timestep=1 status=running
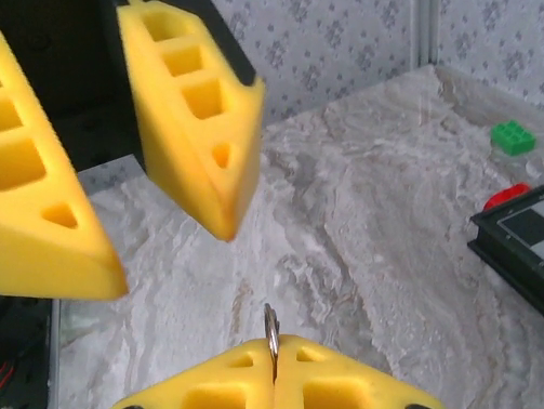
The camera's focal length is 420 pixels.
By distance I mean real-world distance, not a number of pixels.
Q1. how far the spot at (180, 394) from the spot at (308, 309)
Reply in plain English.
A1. distance from the spot at (180, 394) to the spot at (308, 309) is roughly 38.3 cm

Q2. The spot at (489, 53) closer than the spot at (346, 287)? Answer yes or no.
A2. No

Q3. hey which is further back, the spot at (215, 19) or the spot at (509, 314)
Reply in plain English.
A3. Of the spot at (215, 19) and the spot at (509, 314), the more distant from the viewpoint is the spot at (509, 314).

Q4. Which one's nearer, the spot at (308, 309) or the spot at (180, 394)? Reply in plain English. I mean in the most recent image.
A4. Of the spot at (308, 309) and the spot at (180, 394), the camera is closer to the spot at (180, 394).

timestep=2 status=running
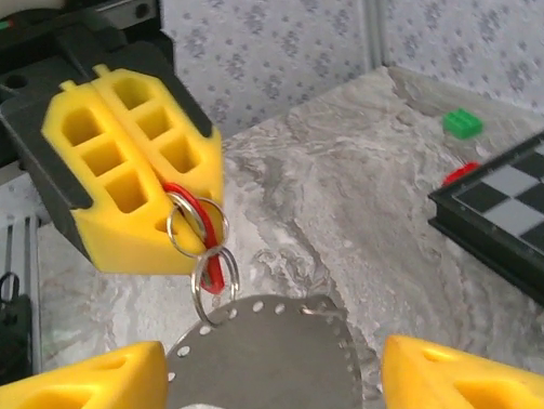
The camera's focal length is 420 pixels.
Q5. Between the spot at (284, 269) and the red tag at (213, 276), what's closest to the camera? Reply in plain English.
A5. When the spot at (284, 269) and the red tag at (213, 276) are compared by distance to the camera, the closer is the red tag at (213, 276).

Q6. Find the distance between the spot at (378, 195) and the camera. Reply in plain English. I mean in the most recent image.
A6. Relative to the camera, the spot at (378, 195) sits at a depth of 54.7 cm.

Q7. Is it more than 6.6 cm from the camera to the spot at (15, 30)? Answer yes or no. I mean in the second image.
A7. Yes

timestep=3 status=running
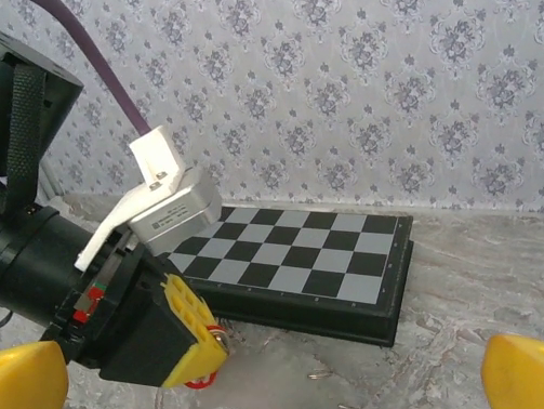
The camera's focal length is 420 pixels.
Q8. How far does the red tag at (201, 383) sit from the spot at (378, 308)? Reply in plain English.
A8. The direct distance between the spot at (378, 308) and the red tag at (201, 383) works out to 21.0 cm.

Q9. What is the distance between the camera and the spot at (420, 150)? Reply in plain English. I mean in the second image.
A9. The camera depth at the spot at (420, 150) is 59.6 cm.

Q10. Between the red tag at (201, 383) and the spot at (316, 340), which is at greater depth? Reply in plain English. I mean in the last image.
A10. As for the red tag at (201, 383) and the spot at (316, 340), the farther away is the spot at (316, 340).

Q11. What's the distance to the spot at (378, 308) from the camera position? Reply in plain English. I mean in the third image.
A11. The camera depth at the spot at (378, 308) is 41.8 cm.

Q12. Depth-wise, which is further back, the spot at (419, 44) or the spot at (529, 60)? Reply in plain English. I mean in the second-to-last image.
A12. Measured from the camera, the farther of the spot at (419, 44) and the spot at (529, 60) is the spot at (419, 44).

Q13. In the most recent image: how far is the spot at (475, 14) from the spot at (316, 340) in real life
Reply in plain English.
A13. In the real scene, the spot at (316, 340) and the spot at (475, 14) are separated by 42.7 cm, point to point.

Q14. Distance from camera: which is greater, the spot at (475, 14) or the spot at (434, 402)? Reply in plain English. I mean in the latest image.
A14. For the spot at (475, 14) versus the spot at (434, 402), the deeper object is the spot at (475, 14).

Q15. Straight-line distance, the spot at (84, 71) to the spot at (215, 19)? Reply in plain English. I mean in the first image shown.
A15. A string stretched from the spot at (84, 71) to the spot at (215, 19) would measure 4.8 cm.

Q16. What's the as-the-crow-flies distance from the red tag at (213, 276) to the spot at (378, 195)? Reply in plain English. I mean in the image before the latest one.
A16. distance from the red tag at (213, 276) to the spot at (378, 195) is roughly 44.1 cm

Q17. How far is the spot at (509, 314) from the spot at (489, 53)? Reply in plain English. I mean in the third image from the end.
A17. The distance of the spot at (509, 314) from the spot at (489, 53) is about 49.2 cm.

